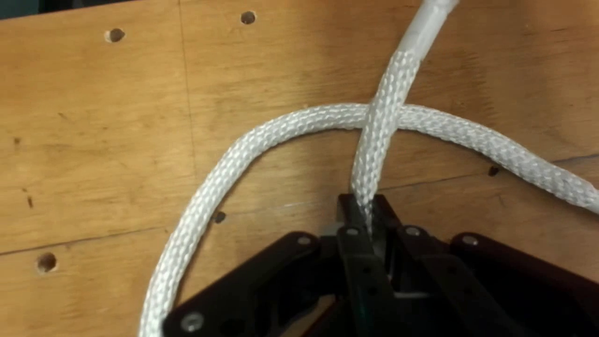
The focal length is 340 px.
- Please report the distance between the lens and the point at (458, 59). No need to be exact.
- 0.20 m.
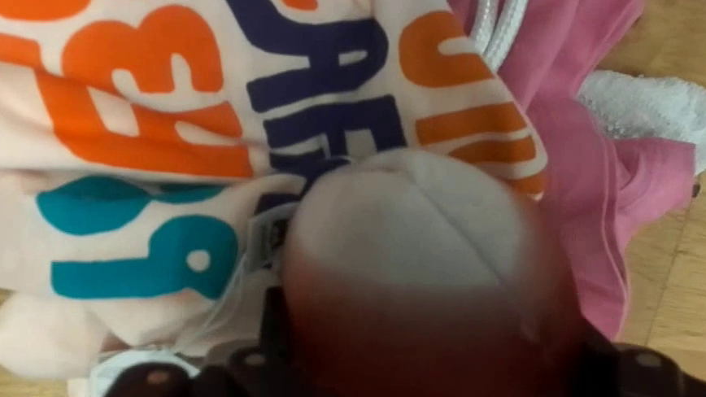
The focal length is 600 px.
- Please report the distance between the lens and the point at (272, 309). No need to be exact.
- 0.14 m.
